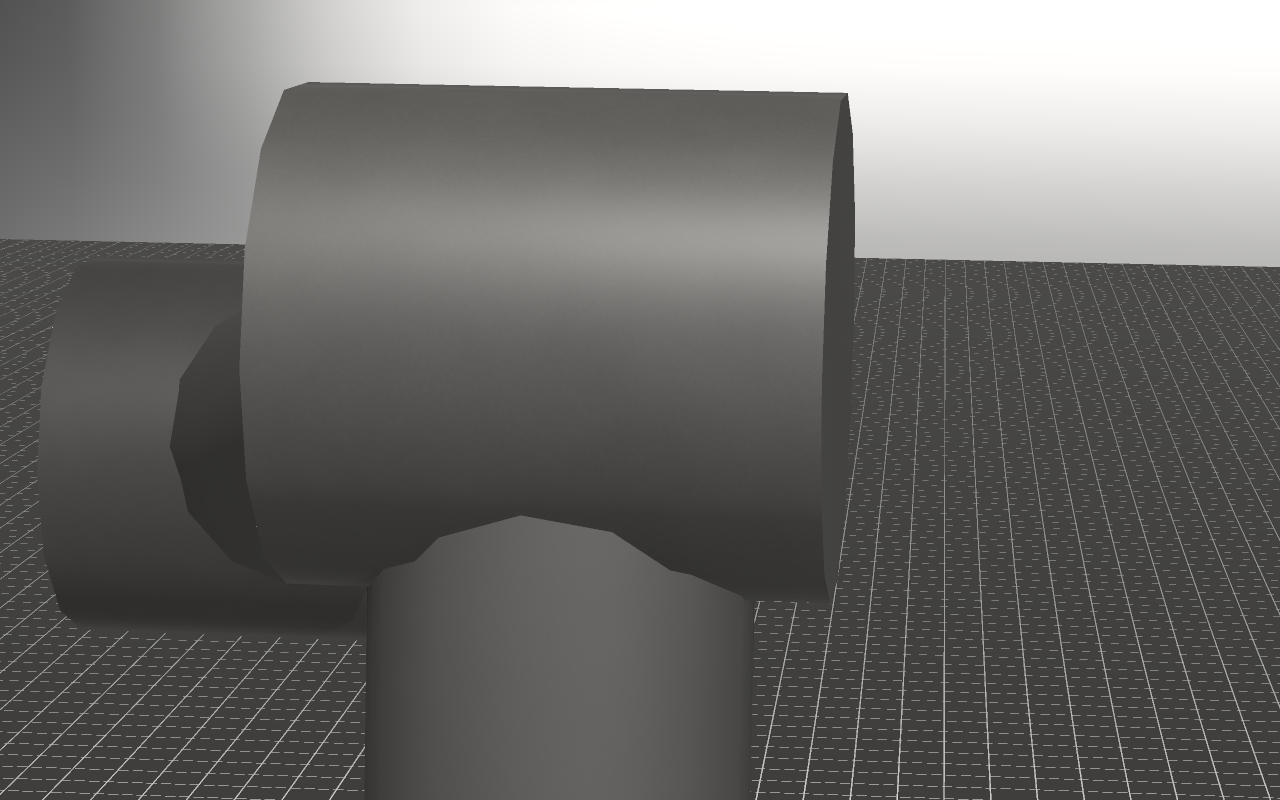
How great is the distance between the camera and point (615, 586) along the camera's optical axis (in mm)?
692

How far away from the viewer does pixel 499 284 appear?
677 millimetres

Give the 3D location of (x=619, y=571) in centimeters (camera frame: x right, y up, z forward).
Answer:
(-0.4, -3.4, 69.2)

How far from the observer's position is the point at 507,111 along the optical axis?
702mm

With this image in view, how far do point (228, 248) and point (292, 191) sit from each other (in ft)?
13.842

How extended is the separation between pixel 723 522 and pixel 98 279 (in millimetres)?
325

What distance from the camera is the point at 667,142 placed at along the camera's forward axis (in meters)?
0.690

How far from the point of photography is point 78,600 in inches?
37.66

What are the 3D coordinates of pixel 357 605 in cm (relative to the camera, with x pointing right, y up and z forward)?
(-7.6, -5.5, 94.6)

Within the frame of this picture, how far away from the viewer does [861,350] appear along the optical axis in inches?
154.28

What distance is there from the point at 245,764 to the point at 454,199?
143.6 centimetres

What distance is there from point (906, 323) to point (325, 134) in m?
3.481

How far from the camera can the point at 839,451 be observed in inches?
28.82

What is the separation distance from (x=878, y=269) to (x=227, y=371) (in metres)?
3.877

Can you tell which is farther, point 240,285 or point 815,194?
point 240,285

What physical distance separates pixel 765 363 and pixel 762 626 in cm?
182.1

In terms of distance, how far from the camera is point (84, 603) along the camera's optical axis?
0.957 metres

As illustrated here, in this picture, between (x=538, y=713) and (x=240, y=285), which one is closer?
(x=538, y=713)

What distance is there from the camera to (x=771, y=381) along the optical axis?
0.670 metres

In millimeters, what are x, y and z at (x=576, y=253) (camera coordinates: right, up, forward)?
(-12, 28, 676)
